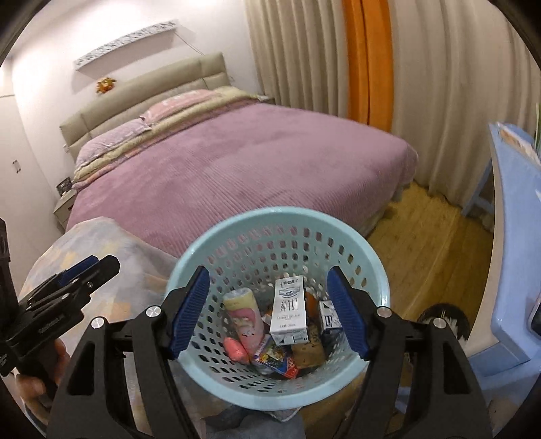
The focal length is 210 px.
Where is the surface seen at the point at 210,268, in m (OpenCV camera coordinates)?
(-0.093, 0.075, 0.308)

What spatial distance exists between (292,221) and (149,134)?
150.3cm

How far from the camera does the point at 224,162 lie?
0.841 meters

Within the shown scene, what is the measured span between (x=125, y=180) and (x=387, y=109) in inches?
73.16

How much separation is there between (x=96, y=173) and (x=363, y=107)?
84.19 inches

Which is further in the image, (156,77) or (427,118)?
(156,77)

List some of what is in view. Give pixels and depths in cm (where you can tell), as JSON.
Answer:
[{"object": "dark bin", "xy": [459, 318]}, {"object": "blue desk", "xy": [514, 236]}, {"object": "purple cover", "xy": [237, 162], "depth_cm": 81.9}, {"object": "white milk carton", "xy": [289, 311], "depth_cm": 29.2}, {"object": "pink packet", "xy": [236, 350], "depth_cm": 28.3}, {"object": "light blue perforated basket", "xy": [216, 243], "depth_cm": 30.7}]

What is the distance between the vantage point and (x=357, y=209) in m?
0.704

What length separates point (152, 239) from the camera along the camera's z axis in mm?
563

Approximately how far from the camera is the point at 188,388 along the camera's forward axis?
20.2 cm

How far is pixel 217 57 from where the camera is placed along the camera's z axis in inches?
68.37

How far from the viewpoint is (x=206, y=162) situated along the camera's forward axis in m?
0.880

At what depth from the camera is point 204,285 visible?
11.1 cm

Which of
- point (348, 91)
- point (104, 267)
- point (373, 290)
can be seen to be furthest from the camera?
point (348, 91)

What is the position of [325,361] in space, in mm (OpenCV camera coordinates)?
(92, 238, 281)

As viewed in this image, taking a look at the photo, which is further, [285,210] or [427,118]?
[427,118]

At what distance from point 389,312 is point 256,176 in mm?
678

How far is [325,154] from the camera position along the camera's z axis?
30.49 inches
